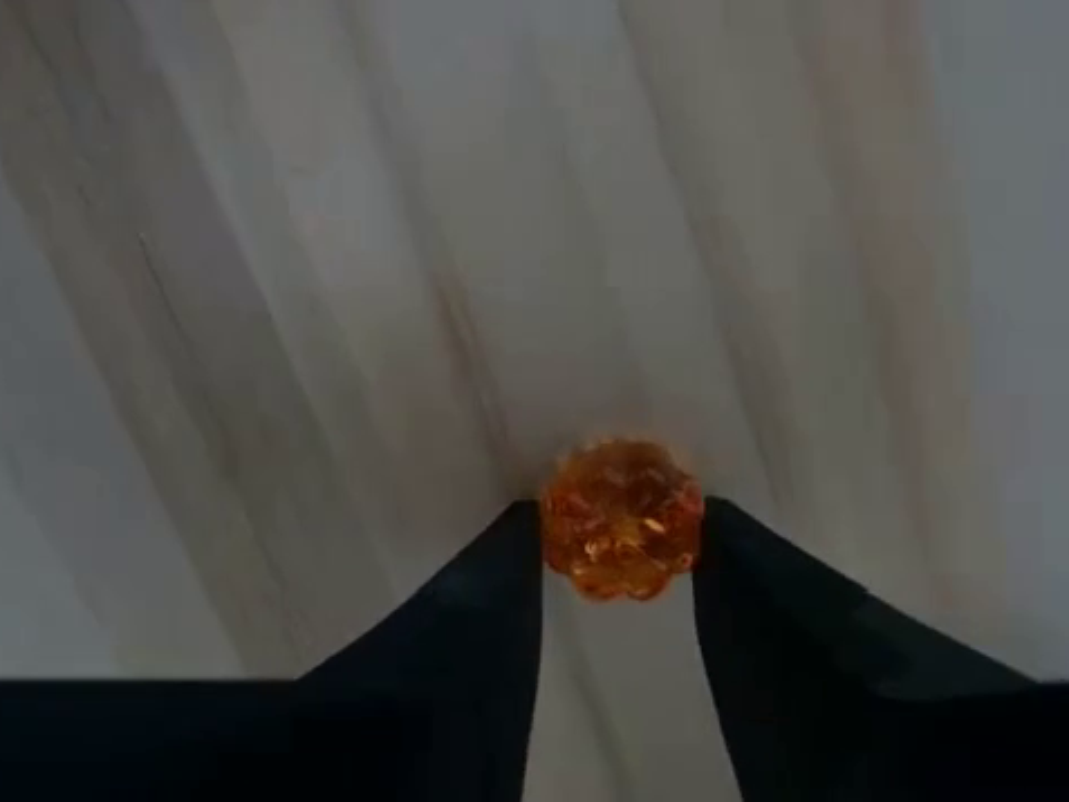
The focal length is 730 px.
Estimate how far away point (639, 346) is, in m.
0.10
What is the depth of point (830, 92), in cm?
8.8
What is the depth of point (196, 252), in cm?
9.3
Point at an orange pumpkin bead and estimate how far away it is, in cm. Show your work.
Location: (624, 516)
Edge pixels: (541, 519), (700, 519)
Apparent size = 700 - 541 = 159 px
True size ≈ 2.1 cm
Depth = focal length · true size / apparent size = 730 · 2.1 / 159 = 9.6 cm
